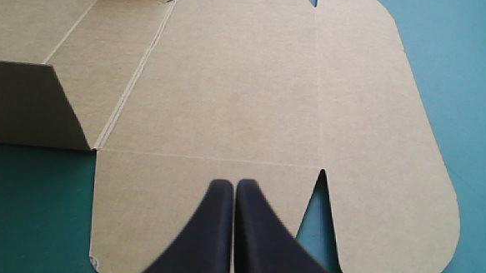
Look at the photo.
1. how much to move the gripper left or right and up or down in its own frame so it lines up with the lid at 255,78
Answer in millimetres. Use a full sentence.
The in-plane displacement from the gripper axis to the lid at 255,78 amounts to 25 millimetres to the right and 54 millimetres down.
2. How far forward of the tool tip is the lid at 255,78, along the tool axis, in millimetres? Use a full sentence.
Depth-wise, along the approach, the lid at 255,78 lies in front of the fingers by 298 millimetres.
